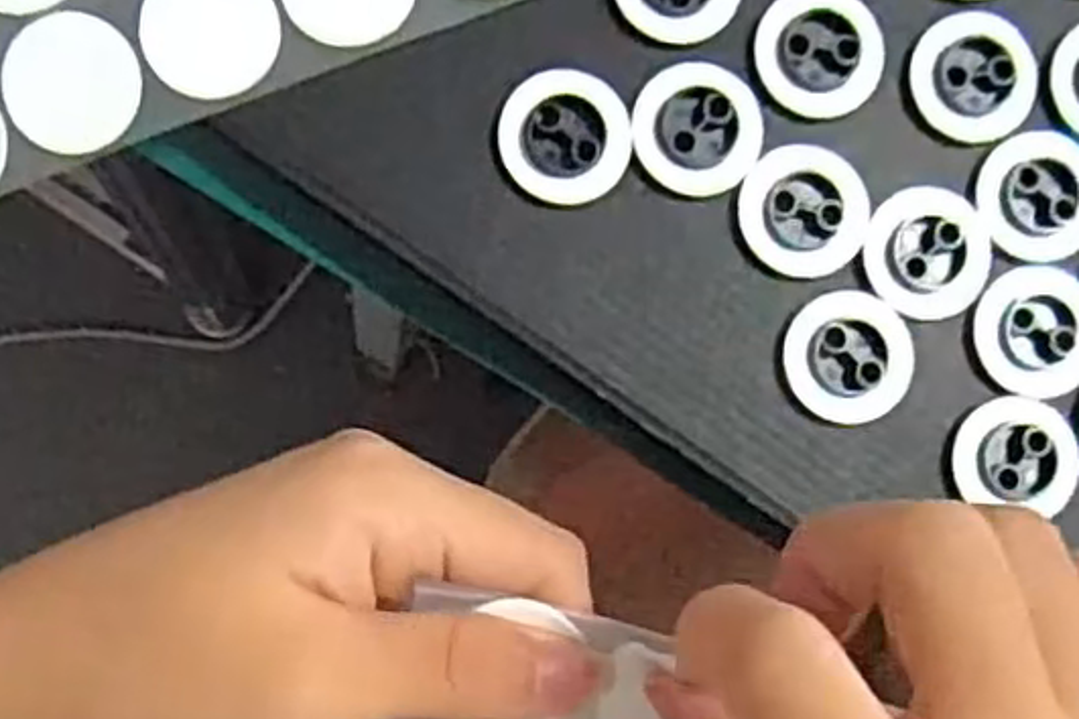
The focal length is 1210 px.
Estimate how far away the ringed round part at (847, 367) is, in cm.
26.3
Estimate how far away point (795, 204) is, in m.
0.26
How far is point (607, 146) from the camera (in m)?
0.26
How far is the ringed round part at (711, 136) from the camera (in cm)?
26.0
